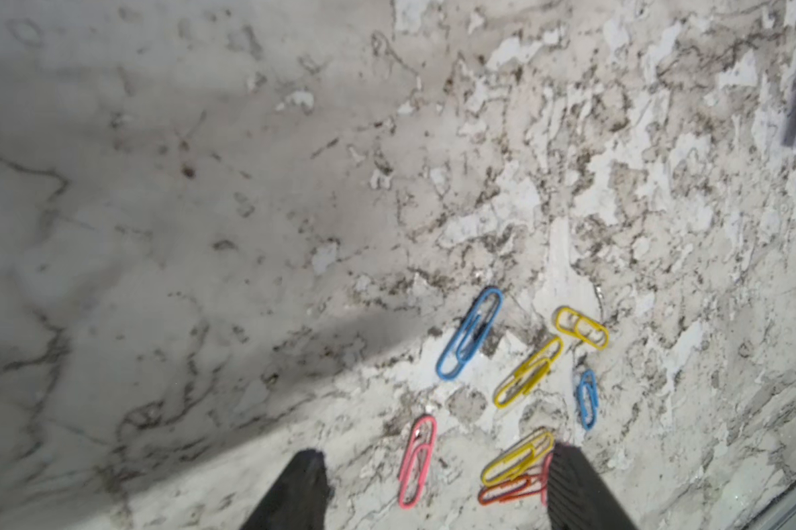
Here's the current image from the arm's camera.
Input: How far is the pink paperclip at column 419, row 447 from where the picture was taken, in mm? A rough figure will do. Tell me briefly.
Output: 126 millimetres or so.
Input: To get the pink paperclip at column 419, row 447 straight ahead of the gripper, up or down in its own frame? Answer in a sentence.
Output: The gripper should go down.
